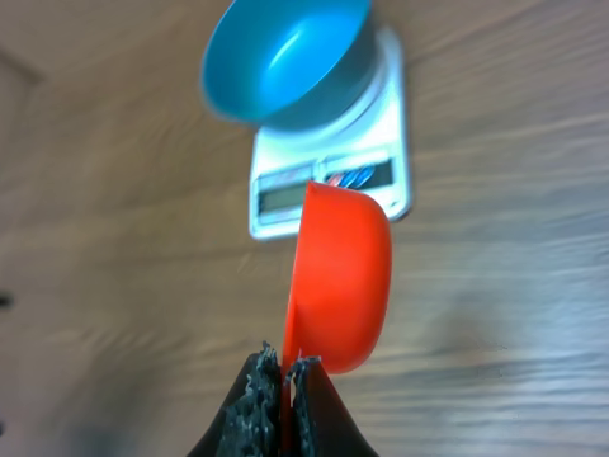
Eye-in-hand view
In this image, which is closer: pixel 347,265 or pixel 382,372? Answer in JSON.
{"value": "pixel 347,265"}

Find the distance between pixel 164,98 and pixel 382,372. Report lengths in centimeters. No need to be exact. Answer in JSON.
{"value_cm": 49}

Looking at this photo, what's the depth of pixel 544,130? Report lengths in centimeters. No need to be exact. Answer in JSON.
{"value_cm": 31}

